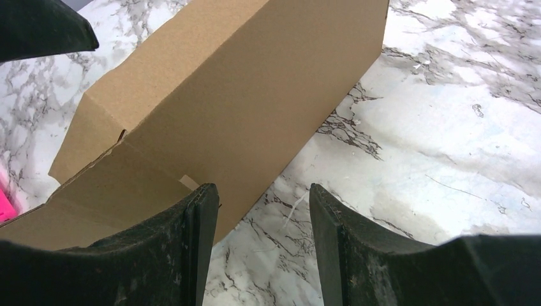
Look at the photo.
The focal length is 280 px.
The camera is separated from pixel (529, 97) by 20.1cm.
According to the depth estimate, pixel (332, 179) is 21.2cm from the camera.
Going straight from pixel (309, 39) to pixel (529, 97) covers 17.7cm.
